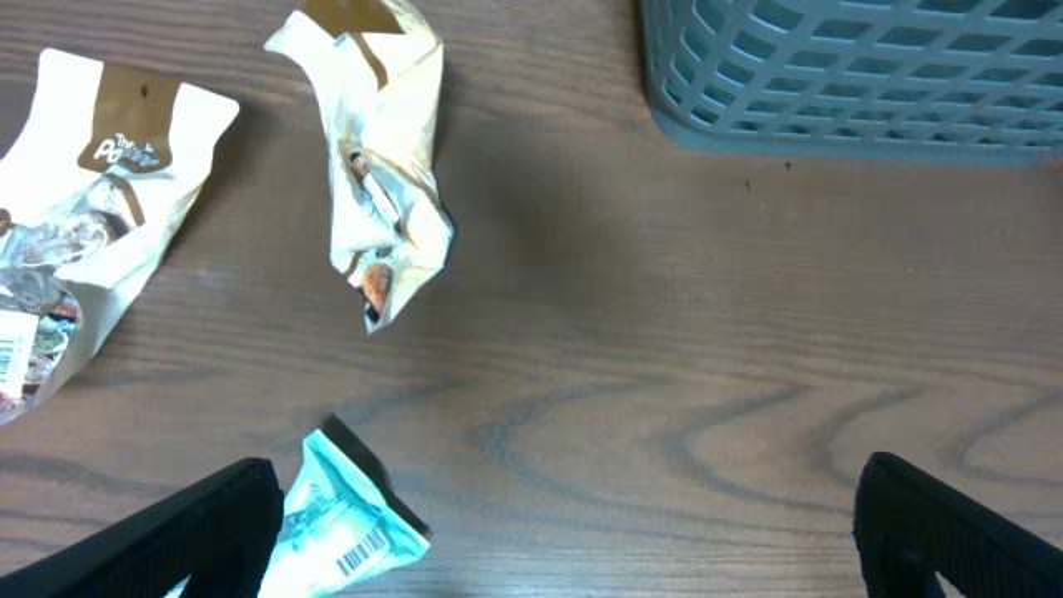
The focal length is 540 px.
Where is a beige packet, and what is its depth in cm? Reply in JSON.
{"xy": [105, 165], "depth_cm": 32.1}
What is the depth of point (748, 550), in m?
0.316
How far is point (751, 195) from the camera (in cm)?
38.1
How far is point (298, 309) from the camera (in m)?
0.322
